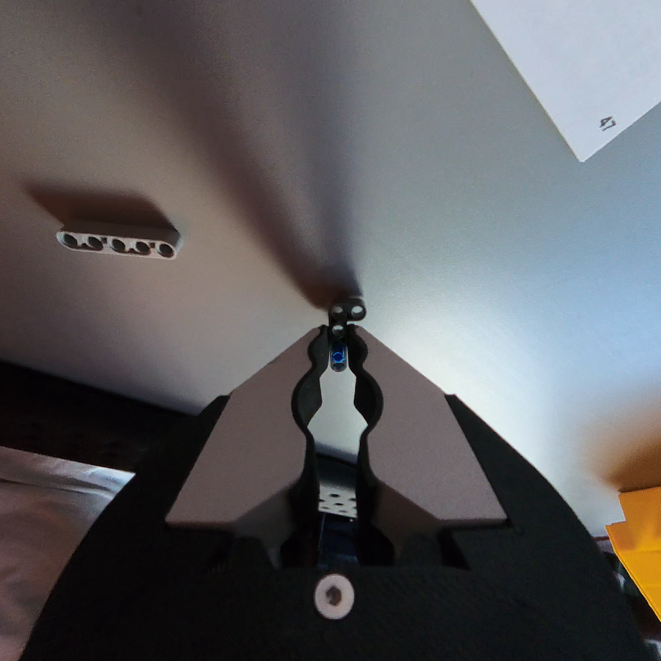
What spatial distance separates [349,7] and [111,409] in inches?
8.79

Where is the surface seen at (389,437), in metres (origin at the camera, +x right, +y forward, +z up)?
(0.014, 0.080, -0.026)

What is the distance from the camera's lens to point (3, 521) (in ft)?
0.883

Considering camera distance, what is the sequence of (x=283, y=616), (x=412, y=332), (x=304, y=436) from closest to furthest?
(x=283, y=616), (x=304, y=436), (x=412, y=332)

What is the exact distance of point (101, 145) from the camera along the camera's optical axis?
0.108m

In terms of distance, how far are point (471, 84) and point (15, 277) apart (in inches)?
7.06

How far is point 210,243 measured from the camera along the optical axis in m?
0.131

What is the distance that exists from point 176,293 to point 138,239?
0.106ft

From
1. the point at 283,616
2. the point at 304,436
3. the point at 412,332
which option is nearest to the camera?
the point at 283,616

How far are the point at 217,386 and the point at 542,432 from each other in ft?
0.724

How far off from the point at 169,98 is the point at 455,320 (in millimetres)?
127

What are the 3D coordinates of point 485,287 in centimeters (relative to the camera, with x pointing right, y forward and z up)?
(6.3, 14.0, 1.6)

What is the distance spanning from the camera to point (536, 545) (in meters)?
0.056

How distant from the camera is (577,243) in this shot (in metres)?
0.123

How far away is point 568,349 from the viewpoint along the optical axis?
16.5 cm

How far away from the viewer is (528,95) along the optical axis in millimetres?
93

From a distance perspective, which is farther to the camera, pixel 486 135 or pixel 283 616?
pixel 486 135

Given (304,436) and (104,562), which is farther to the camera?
(304,436)

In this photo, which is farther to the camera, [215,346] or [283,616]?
[215,346]

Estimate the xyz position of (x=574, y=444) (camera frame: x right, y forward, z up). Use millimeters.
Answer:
(181, 243, -86)

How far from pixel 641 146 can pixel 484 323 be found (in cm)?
7.6

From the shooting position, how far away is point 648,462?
26.2cm

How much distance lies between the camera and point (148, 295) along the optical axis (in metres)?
0.152
